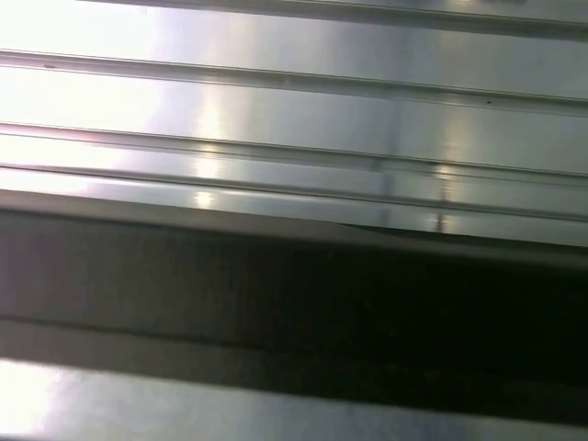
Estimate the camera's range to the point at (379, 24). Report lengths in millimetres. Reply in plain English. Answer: The point at (379, 24) sits 190 mm from the camera.
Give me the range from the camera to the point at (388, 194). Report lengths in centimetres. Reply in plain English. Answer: Seen from the camera, the point at (388, 194) lies at a depth of 20.1 cm.
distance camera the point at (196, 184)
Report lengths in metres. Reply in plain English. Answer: From where the picture was taken, the point at (196, 184) is about 0.203 m away.
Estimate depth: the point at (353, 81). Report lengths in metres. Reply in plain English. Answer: The camera is separated from the point at (353, 81) by 0.191 m.
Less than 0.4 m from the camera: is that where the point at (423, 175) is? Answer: Yes.
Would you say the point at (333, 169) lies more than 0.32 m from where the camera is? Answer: No.
